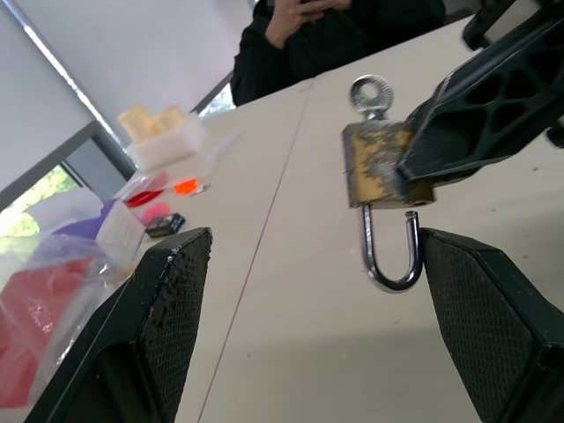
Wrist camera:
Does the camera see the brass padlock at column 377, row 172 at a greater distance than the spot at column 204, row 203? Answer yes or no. No
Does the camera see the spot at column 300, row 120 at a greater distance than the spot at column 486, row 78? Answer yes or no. Yes
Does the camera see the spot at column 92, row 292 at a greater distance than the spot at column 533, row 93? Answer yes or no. Yes
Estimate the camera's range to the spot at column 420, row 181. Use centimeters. 9.6
